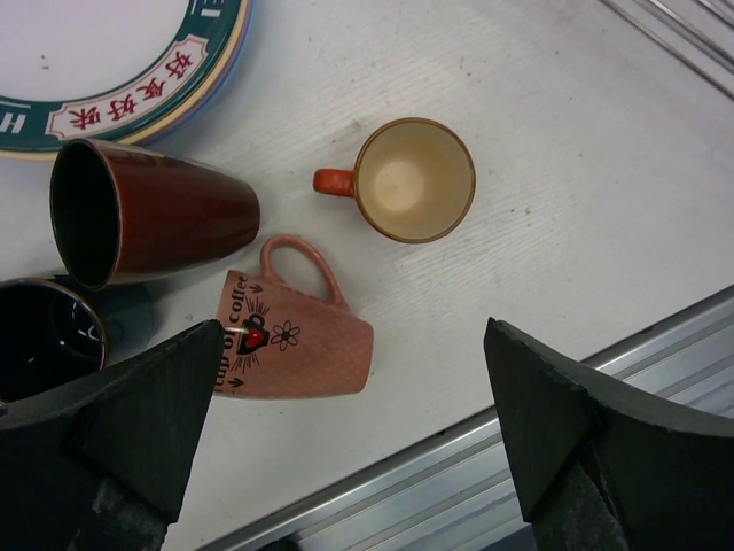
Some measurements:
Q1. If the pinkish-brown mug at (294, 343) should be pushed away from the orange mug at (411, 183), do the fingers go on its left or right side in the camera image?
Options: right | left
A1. right

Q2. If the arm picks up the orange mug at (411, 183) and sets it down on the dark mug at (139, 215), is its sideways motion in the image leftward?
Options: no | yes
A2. yes

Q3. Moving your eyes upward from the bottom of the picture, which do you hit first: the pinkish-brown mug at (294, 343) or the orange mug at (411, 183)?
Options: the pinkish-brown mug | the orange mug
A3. the pinkish-brown mug

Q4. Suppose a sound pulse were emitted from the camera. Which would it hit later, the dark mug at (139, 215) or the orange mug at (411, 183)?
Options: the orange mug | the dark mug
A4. the orange mug

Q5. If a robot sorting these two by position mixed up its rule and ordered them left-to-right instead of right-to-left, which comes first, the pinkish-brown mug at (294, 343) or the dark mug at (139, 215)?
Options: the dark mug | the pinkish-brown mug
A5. the dark mug

